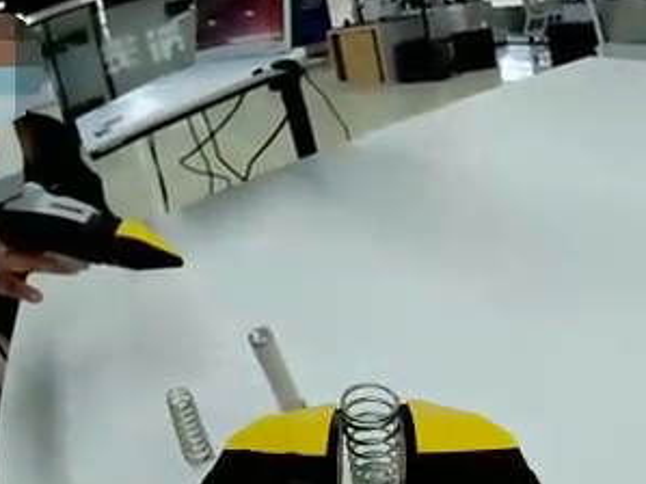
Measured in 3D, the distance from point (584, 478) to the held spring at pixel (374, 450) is 110 mm.
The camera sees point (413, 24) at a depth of 4825 mm.
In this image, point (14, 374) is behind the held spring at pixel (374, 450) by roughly 202 mm.
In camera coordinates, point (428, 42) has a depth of 4803 mm.
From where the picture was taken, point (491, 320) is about 262 mm away.
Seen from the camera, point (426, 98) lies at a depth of 4273 mm.
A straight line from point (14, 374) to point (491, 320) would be 381 mm long.
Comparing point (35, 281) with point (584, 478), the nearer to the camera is point (584, 478).
